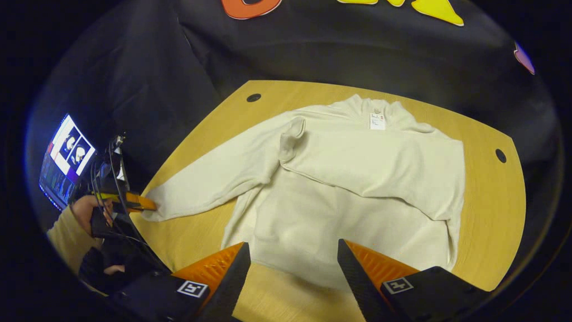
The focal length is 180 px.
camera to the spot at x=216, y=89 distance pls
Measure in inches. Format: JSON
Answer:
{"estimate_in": 34}
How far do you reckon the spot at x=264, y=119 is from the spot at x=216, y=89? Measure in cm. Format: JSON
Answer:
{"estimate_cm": 54}
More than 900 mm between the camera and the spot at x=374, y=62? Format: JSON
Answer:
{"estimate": false}
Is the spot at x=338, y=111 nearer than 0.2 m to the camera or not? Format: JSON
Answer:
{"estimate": false}
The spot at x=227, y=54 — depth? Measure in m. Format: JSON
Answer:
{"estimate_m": 0.67}
